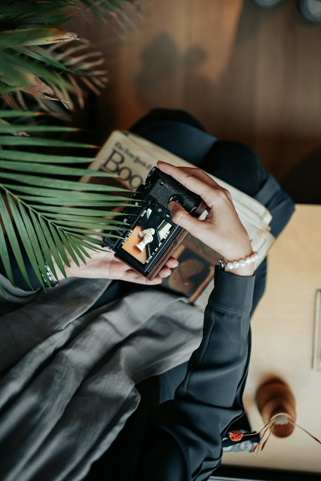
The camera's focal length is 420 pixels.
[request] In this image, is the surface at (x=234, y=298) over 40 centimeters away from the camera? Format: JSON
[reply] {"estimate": true}
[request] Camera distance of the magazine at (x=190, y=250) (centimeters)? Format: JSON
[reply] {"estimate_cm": 69.1}
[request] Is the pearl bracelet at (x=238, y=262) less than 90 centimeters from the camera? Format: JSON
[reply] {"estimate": true}
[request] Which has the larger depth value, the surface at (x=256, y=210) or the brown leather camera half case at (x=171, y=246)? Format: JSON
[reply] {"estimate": "surface at (x=256, y=210)"}
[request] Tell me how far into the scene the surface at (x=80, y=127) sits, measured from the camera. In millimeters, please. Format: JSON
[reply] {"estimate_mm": 971}
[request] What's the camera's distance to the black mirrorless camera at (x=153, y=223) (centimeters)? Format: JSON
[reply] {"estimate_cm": 54.9}
